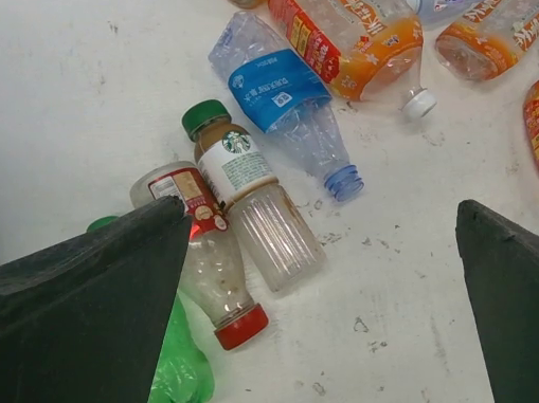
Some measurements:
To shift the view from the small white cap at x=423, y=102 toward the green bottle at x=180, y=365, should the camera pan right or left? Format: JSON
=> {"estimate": "left"}
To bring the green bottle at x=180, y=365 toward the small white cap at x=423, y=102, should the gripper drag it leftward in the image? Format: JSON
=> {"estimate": "no"}
